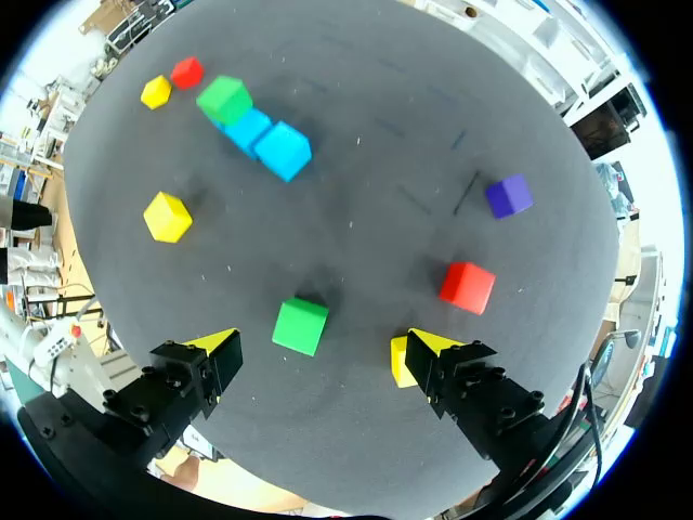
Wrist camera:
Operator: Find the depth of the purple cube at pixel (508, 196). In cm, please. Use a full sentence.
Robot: Along the camera's viewing axis, the purple cube at pixel (508, 196) is 14.2 centimetres out.
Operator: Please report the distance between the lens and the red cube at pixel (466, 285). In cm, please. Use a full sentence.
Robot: The red cube at pixel (466, 285) has a depth from the camera of 13.9 centimetres.
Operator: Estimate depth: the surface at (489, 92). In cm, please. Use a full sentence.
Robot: The photo places the surface at (489, 92) at a depth of 17.8 centimetres.
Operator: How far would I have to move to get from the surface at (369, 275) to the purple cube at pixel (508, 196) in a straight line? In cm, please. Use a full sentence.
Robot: The actual distance between the surface at (369, 275) and the purple cube at pixel (508, 196) is close to 13.5 centimetres.
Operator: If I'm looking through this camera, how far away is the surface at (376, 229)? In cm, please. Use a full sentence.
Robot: The range from the camera to the surface at (376, 229) is 17.4 centimetres.
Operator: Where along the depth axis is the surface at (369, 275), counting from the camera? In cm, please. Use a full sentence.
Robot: In this image, the depth of the surface at (369, 275) is roughly 17.2 centimetres.
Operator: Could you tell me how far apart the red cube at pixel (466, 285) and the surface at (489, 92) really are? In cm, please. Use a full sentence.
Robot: From the red cube at pixel (466, 285) to the surface at (489, 92) it is 24.6 centimetres.
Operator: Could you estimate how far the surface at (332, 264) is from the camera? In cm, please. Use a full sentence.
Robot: The camera is separated from the surface at (332, 264) by 17.4 centimetres.
